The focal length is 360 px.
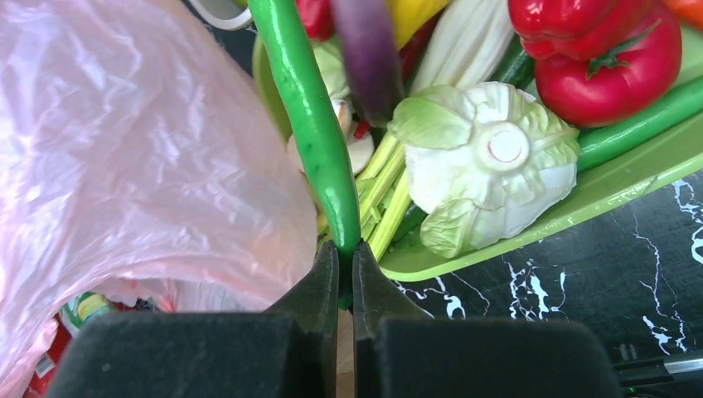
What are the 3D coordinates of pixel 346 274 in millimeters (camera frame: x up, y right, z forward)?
(-21, -2, 105)

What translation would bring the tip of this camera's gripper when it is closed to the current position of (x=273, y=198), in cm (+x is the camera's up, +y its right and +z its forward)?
(2.2, -5.4, 10.6)

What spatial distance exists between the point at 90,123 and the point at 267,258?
0.406 ft

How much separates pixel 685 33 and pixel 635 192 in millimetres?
117

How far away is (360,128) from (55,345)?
21.43 inches

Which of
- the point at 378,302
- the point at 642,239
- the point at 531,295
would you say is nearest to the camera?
the point at 378,302

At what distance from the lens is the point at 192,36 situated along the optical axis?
23.5 centimetres

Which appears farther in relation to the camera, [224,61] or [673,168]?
[224,61]

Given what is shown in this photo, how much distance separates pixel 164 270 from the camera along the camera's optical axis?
19.1 centimetres

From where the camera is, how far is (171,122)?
211mm

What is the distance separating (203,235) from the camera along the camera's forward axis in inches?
8.23

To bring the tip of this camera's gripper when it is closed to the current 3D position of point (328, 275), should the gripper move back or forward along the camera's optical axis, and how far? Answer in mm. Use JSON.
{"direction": "back", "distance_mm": 46}

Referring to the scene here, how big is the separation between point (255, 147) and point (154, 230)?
91 mm

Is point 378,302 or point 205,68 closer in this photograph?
point 378,302

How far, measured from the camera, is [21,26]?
179 millimetres

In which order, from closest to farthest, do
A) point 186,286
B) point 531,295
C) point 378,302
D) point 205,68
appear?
point 378,302
point 205,68
point 531,295
point 186,286

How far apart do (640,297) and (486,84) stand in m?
0.228

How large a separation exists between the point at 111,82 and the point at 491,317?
376mm

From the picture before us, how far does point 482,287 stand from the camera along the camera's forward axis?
1.209ft

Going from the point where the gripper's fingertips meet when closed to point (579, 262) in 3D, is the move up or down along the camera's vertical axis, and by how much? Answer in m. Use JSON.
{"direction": "down", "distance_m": 0.034}

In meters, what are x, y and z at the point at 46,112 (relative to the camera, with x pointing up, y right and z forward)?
(0.044, -0.150, 0.174)

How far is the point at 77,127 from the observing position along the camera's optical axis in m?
0.181

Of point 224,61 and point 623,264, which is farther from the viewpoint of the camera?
point 623,264

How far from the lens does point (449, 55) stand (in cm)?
27.4

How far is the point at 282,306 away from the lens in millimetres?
81

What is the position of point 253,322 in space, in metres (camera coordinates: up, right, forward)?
(-0.011, -0.009, 0.033)

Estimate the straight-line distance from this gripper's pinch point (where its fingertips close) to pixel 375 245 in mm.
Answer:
171
